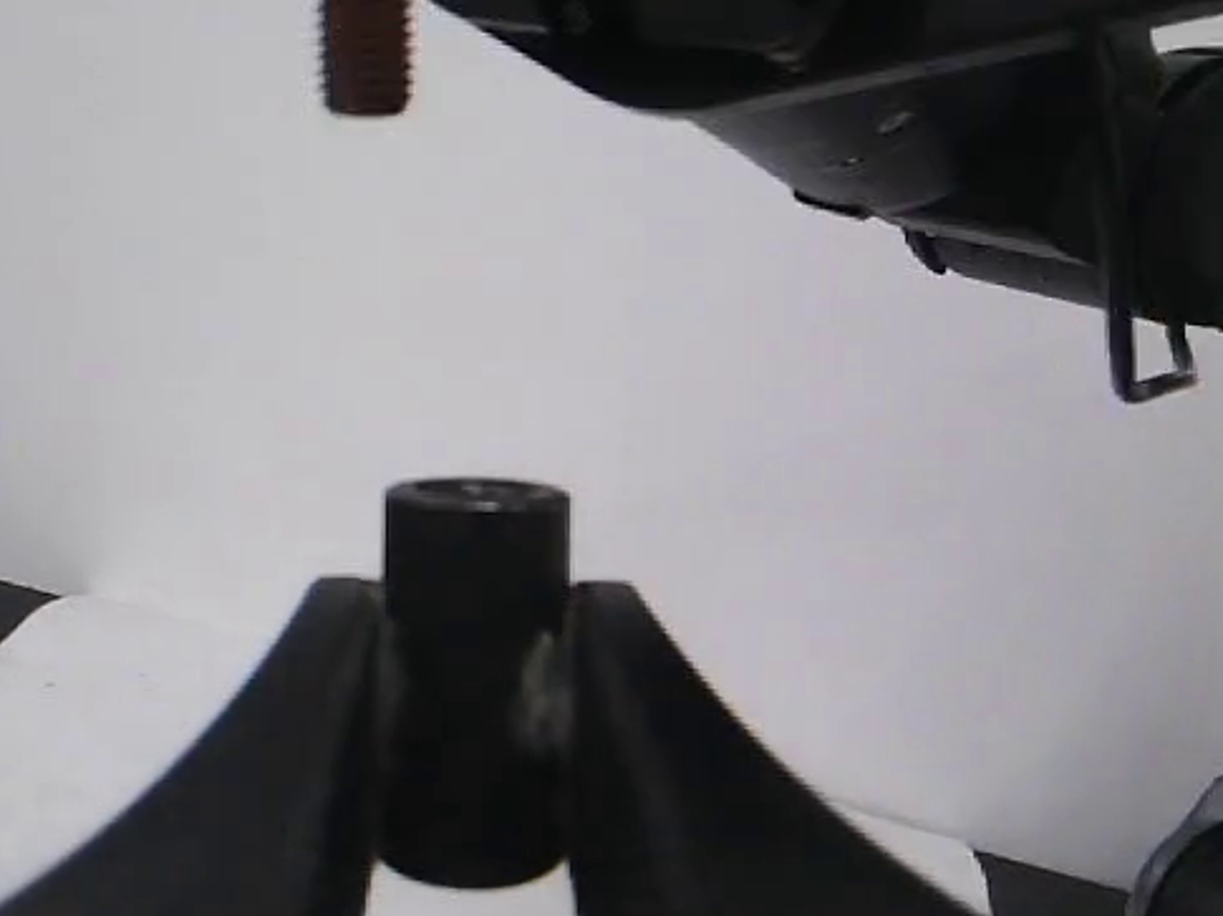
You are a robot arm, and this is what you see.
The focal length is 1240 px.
the black sleeve @ (477, 538) tip-to-tip length - 3 centimetres
